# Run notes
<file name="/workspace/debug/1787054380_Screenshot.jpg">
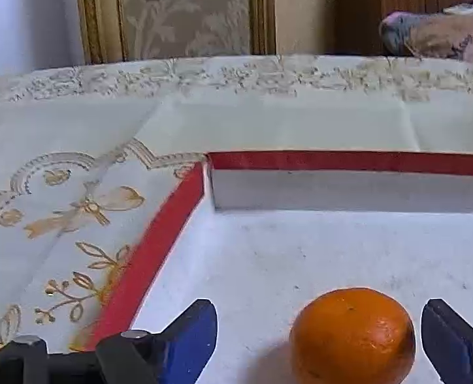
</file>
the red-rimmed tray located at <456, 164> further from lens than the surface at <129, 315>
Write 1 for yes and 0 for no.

1

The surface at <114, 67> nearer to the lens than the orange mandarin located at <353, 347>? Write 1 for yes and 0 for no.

0

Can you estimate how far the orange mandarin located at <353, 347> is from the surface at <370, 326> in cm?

0.9

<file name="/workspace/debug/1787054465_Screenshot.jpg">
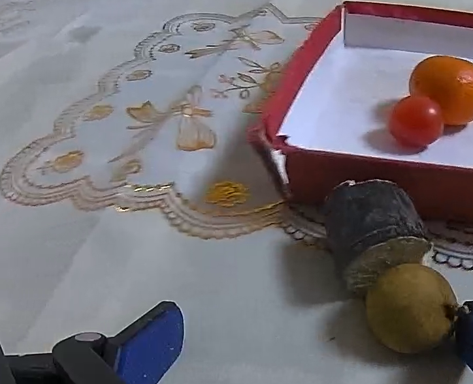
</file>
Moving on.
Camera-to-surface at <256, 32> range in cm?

37.3

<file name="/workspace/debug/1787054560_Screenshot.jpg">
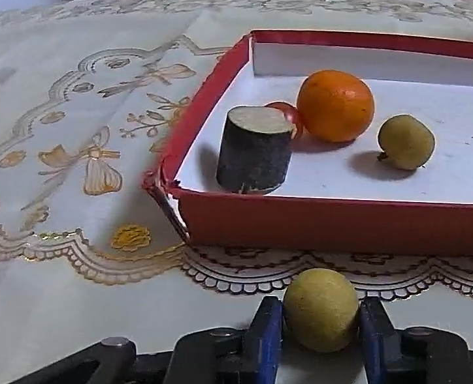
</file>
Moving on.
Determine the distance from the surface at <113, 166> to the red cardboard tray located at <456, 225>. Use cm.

17.8

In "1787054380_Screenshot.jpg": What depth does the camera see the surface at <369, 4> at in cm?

105.7

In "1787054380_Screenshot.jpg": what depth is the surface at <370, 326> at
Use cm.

14.9

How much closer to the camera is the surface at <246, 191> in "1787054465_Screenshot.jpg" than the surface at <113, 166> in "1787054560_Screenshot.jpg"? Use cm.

4.1

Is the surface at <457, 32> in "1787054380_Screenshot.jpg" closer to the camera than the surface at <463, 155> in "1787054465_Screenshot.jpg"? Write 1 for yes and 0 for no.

0

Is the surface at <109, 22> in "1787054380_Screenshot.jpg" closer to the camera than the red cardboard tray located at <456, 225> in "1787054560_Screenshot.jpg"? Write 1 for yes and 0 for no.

0

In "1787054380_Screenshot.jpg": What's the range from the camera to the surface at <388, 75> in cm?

47.6

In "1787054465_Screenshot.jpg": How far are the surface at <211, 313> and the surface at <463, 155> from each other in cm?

14.9

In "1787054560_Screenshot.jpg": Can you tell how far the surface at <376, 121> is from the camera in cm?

28.9

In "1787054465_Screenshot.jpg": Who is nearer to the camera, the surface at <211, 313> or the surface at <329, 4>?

surface at <211, 313>

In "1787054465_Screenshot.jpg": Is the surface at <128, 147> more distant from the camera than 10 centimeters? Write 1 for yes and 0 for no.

1

